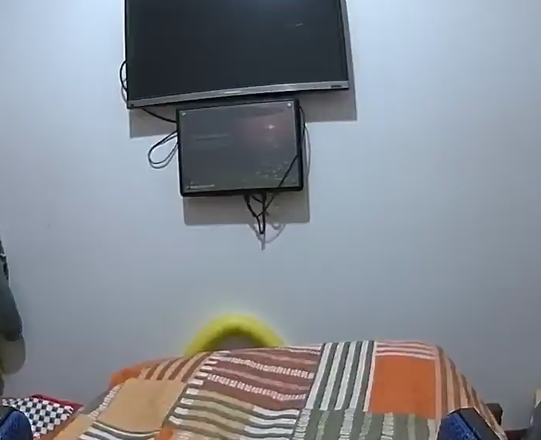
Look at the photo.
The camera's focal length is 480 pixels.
**Question:** What's the 3D distance the surface at (x=259, y=130) to the surface at (x=318, y=242) in feet?
**Answer:** 1.3

**Question:** Measure the surface at (x=410, y=233) to the surface at (x=141, y=76), straight line. Report lengths in feet.
**Answer:** 3.3

**Question:** Find the depth of the surface at (x=259, y=130). Report lengths in feet.
**Answer:** 4.9

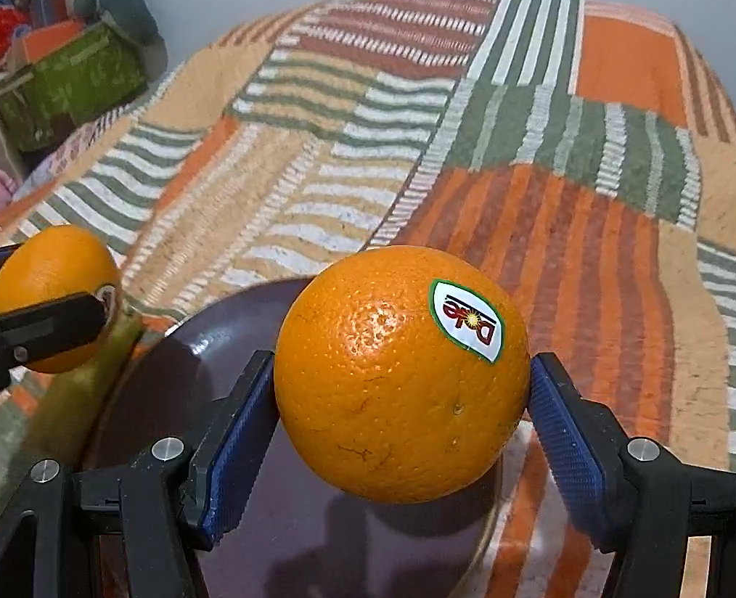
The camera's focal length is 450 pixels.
**Question:** What's the 3D distance the surface at (x=115, y=287) to the surface at (x=517, y=179) in feet?
**Answer:** 0.8

**Question:** Measure the surface at (x=176, y=62) to the surface at (x=55, y=334), straight line. Report lengths in feet.
**Answer:** 5.2

**Question:** Find the depth of the surface at (x=55, y=334). Report lengths in feet.
**Answer:** 0.4

